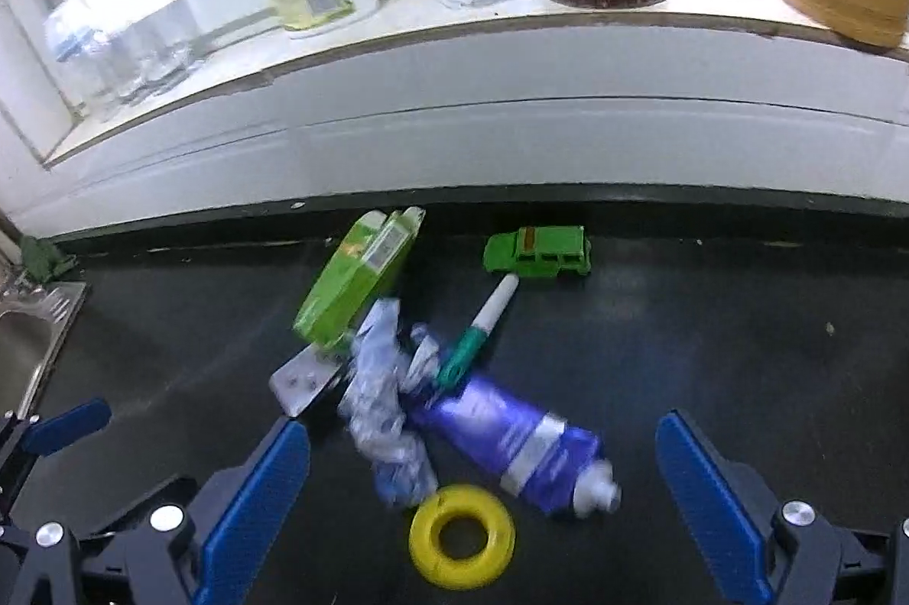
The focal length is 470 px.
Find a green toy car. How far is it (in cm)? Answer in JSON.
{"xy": [540, 252], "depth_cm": 32.9}
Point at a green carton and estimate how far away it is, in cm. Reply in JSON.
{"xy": [357, 276], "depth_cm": 30.9}
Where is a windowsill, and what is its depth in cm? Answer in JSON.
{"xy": [560, 15], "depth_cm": 23.4}
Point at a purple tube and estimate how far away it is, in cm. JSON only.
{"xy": [514, 443], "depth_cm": 26.4}
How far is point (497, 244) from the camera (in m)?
0.35
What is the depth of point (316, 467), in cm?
29.1
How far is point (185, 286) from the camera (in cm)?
42.8
